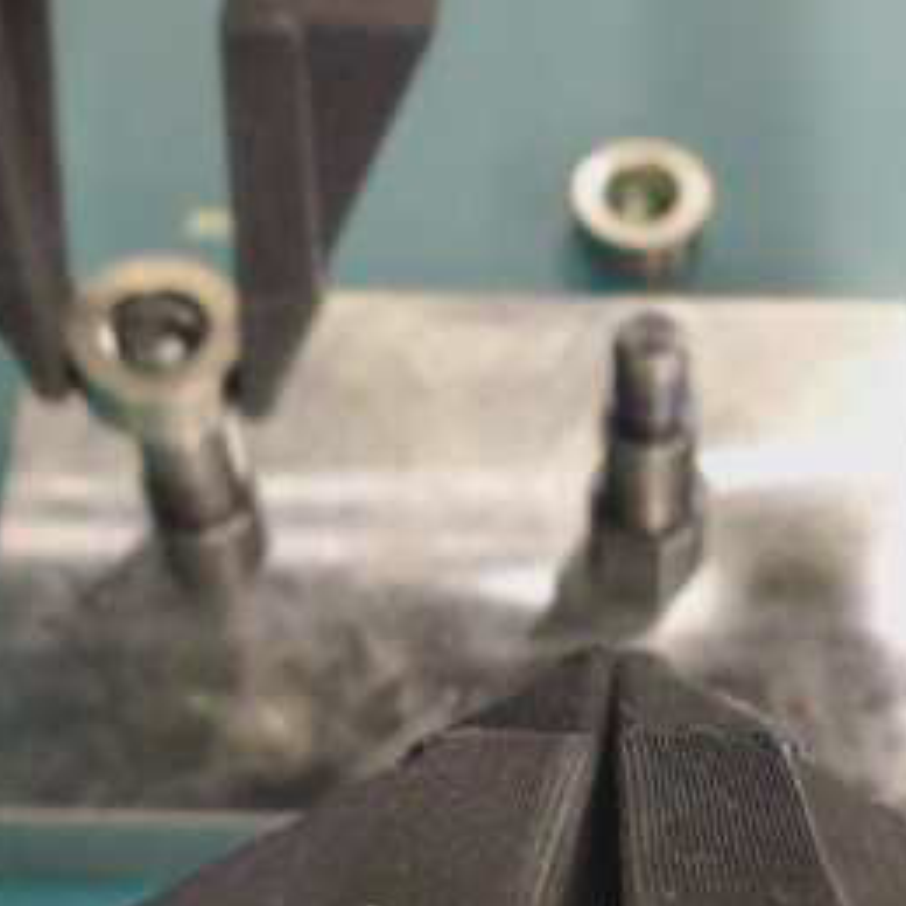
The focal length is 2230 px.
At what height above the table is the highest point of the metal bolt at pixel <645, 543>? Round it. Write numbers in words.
Seven centimetres.
